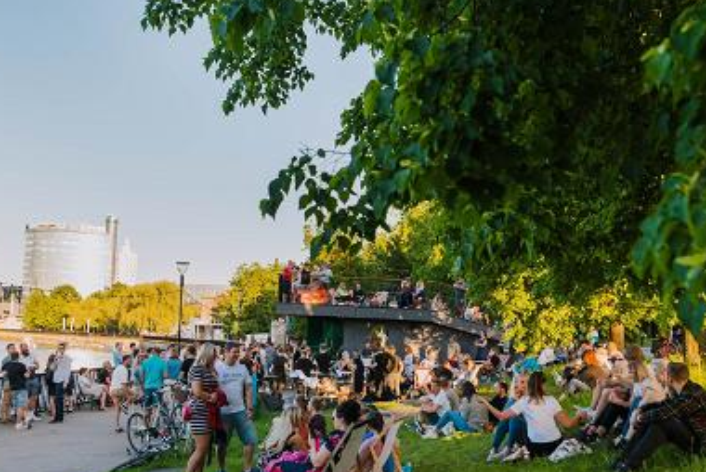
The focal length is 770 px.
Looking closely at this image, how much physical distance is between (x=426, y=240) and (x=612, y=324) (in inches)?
789

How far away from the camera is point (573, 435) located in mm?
10028

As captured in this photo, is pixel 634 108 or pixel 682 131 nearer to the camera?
pixel 682 131

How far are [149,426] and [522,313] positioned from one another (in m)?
9.23

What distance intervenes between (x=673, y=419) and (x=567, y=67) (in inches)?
174

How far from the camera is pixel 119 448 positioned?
1416 cm

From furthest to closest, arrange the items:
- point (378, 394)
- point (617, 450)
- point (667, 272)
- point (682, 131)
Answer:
point (378, 394) → point (617, 450) → point (682, 131) → point (667, 272)

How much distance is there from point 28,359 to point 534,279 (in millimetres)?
12315

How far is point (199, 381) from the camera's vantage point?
32.3ft

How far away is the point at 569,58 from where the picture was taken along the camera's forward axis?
4247mm

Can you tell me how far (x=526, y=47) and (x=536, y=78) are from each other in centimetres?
37

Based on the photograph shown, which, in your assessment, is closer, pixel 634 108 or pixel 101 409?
pixel 634 108

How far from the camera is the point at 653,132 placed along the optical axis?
3.66 m

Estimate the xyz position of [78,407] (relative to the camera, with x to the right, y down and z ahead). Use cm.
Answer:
(-767, 481, 2075)

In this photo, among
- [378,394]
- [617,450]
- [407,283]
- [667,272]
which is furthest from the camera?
[407,283]

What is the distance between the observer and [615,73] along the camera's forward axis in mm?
4486

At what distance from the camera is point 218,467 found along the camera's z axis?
11297 millimetres

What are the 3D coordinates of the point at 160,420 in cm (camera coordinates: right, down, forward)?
(-346, 332, 1343)

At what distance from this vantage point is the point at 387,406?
19.3 m

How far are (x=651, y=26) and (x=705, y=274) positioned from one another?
10.6ft

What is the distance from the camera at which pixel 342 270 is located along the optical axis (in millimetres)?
52456

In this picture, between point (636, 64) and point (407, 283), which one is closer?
point (636, 64)

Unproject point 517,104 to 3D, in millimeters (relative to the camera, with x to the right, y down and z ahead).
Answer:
(793, -633, 3842)
